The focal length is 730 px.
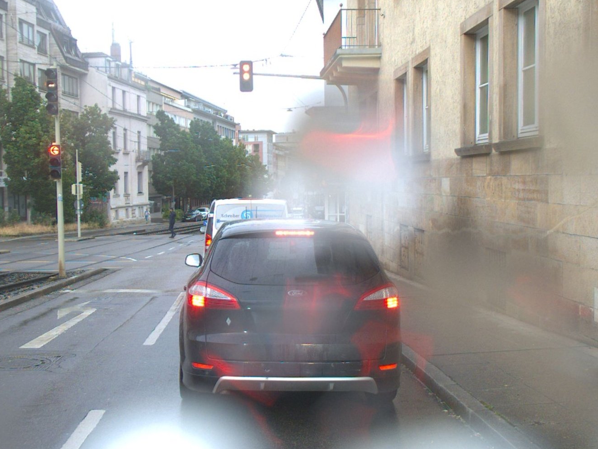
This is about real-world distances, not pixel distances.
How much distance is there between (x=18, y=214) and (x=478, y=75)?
45860 mm

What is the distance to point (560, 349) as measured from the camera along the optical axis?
759cm

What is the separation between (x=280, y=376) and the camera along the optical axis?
5.17 m

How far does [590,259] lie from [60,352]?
5.87m

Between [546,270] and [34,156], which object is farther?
[34,156]

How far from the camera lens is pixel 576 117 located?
26.6ft

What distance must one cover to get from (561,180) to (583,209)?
2.10 ft

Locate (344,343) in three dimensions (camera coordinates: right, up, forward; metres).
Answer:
(0.32, -0.81, 5.24)

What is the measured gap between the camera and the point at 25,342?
29.0 ft

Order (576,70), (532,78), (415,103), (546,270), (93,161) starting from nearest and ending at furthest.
(576,70), (546,270), (532,78), (415,103), (93,161)

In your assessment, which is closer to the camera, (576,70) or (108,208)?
(576,70)

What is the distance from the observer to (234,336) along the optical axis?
523 centimetres

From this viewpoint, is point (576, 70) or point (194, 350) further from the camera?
point (576, 70)

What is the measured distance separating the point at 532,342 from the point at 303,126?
17369mm

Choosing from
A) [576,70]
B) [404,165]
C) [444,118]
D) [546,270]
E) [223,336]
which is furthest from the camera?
[404,165]

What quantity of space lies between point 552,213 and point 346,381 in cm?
458

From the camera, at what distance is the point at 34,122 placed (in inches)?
2032

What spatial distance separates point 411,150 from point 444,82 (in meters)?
2.71

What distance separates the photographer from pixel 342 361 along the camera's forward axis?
211 inches

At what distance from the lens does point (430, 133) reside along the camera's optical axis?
15306mm

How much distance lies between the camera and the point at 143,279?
17.5 meters

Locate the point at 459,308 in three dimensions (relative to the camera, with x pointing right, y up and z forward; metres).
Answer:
(2.35, -1.17, 10.86)

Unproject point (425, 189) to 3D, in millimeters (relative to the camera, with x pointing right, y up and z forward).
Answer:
(2502, 661, 14631)
